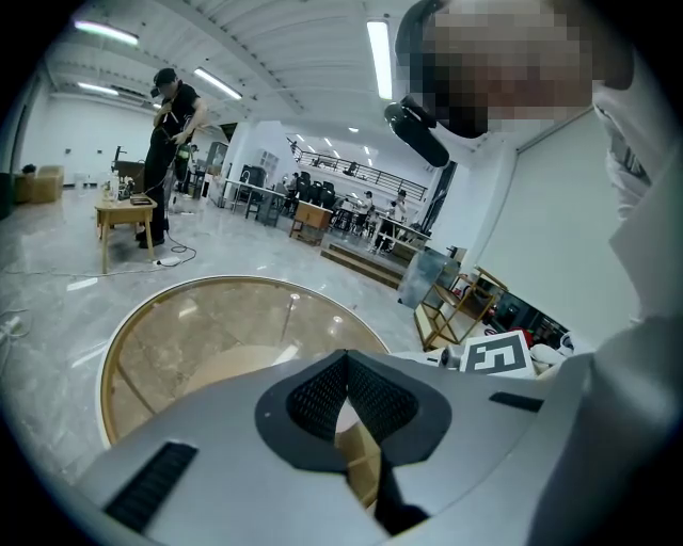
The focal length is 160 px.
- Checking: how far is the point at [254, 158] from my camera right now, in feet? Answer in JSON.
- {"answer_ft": 11.9}
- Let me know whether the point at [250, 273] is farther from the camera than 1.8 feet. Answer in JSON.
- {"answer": true}
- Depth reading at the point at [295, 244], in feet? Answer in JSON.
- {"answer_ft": 8.9}
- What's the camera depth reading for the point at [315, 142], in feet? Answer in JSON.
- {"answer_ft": 12.9}
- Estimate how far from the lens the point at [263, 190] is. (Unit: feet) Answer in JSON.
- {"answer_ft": 10.1}
